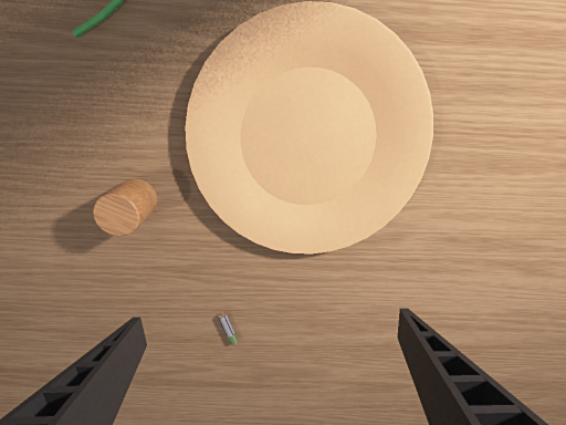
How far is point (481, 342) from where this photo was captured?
0.46 m

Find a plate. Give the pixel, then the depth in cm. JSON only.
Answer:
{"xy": [308, 127], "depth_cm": 35.0}

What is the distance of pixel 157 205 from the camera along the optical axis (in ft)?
1.25

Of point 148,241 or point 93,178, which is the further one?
point 148,241

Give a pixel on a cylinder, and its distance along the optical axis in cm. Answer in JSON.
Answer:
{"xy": [125, 207], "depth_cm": 32.2}

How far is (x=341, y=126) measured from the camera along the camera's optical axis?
35.1 centimetres

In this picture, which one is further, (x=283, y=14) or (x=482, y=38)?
(x=482, y=38)

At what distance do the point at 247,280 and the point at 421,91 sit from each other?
278 mm

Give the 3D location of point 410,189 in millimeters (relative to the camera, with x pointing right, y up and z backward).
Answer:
(133, 24, -359)

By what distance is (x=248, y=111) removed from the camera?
1.127ft

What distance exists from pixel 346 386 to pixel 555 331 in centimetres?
28.4

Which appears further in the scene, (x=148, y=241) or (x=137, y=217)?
(x=148, y=241)

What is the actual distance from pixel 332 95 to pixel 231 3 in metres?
0.12

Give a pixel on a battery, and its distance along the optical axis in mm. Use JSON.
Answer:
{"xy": [228, 329], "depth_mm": 427}

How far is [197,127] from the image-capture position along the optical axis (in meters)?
0.34

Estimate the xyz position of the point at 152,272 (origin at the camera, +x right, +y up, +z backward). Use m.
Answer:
(-0.156, -0.072, -0.409)

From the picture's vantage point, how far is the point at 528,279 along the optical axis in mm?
424

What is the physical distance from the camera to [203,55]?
12.95 inches

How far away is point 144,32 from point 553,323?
1.927 feet

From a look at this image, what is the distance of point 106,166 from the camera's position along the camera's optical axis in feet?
1.19
